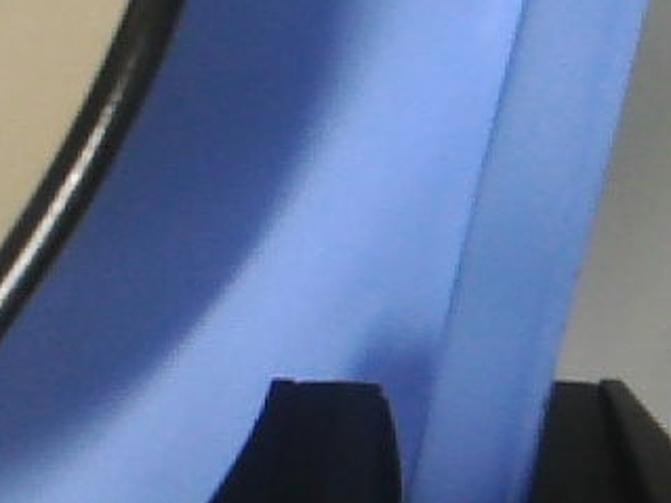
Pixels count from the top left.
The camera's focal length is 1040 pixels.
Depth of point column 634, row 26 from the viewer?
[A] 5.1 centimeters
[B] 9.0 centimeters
B
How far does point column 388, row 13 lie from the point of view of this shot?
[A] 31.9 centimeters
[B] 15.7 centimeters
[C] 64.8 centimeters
B
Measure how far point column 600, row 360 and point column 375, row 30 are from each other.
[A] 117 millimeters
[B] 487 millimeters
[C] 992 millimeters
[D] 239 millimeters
C
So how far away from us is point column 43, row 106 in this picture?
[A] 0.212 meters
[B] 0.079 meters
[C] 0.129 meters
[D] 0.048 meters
C
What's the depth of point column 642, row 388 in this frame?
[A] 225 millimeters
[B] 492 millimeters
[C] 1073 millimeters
C
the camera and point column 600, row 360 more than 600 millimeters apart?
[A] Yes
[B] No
A
